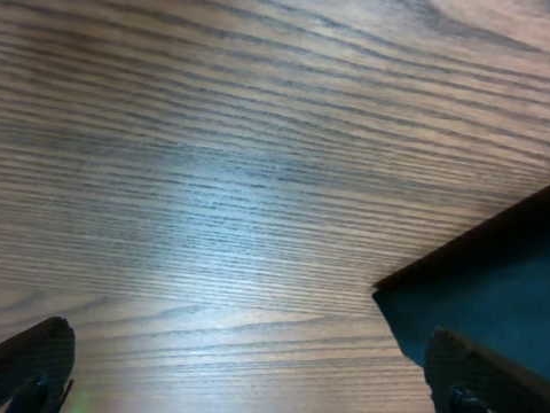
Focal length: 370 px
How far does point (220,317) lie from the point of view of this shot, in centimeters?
Approximately 20.3 cm
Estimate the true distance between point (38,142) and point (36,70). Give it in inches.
Approximately 1.1 in
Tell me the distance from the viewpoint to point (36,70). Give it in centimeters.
Approximately 12.2 cm
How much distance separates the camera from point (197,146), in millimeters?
Approximately 145 mm
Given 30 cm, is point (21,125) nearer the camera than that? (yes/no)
Yes
